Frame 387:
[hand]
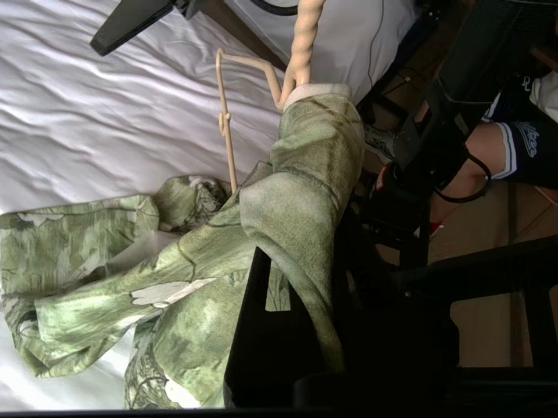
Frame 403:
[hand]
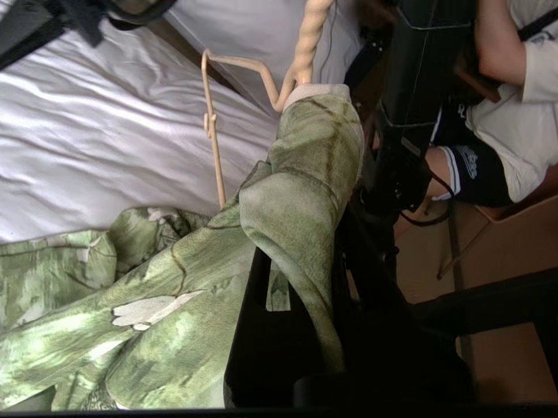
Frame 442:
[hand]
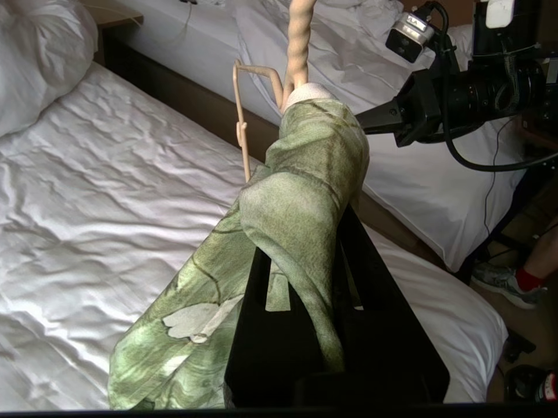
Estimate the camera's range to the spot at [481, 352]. roughly 0.7 m
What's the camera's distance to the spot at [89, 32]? roughly 1.0 m
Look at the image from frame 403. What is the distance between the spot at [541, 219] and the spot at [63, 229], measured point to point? roughly 1.6 m
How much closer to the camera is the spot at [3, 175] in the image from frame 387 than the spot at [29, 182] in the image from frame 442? 0.3 m
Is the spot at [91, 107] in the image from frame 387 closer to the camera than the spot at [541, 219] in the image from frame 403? yep
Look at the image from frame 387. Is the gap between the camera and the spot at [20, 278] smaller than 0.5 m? yep
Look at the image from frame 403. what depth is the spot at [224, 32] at roughly 1.2 m
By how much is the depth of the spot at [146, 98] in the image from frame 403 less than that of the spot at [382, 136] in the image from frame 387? 1.1 m
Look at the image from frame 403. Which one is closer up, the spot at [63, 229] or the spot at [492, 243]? the spot at [63, 229]
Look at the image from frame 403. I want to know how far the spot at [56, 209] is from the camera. roughly 0.4 m
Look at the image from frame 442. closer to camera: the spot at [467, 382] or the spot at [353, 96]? the spot at [467, 382]
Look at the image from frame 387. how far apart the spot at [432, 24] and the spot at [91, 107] roughly 1.1 m
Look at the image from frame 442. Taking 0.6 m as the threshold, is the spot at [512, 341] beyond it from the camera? yep
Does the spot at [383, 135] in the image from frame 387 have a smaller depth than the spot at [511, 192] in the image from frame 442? nope
